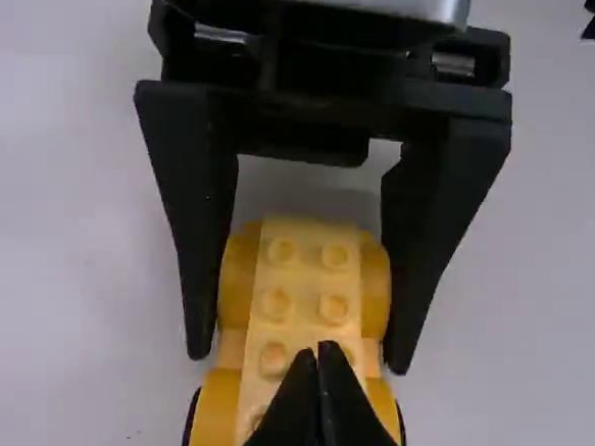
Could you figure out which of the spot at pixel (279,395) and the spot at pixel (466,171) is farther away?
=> The spot at pixel (466,171) is more distant.
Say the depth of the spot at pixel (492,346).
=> Around 151 millimeters.
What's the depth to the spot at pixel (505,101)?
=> Roughly 103 millimeters.
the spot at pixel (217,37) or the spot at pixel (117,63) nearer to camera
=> The spot at pixel (217,37) is in front.
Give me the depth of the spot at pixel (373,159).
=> Its depth is about 195 millimeters.
